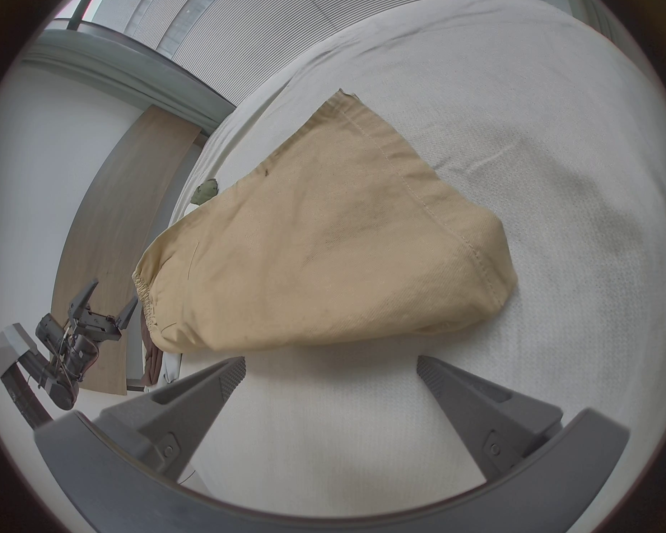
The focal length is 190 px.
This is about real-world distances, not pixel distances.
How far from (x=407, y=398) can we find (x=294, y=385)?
0.268 ft

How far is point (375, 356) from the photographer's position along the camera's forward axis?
97 mm

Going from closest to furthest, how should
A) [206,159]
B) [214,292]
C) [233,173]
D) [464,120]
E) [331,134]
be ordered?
1. [464,120]
2. [214,292]
3. [331,134]
4. [233,173]
5. [206,159]

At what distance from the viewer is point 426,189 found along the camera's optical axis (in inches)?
3.75

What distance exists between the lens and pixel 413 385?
8.2 centimetres

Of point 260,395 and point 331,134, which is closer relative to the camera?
point 260,395

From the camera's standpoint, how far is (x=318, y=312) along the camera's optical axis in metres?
0.081

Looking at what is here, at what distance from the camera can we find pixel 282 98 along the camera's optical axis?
1.049ft

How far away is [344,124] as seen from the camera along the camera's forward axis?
0.154m

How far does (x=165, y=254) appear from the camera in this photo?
25.7cm

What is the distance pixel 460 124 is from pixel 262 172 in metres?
0.222

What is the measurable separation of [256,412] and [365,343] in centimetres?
13.0

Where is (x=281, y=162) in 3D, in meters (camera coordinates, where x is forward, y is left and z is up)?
(0.200, 0.061, 0.124)

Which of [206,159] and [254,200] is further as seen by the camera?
[206,159]

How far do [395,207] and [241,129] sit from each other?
1.685ft

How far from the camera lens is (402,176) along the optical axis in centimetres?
10.4

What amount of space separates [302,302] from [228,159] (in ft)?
1.537

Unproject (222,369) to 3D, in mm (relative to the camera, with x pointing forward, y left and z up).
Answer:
(70, 50, -47)

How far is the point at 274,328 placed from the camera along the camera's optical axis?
0.089 m

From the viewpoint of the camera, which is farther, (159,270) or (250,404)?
(159,270)

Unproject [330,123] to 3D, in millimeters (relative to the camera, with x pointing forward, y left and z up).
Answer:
(168, 3, 152)

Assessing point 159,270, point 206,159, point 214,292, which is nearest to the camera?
point 214,292

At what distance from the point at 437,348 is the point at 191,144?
141.7cm
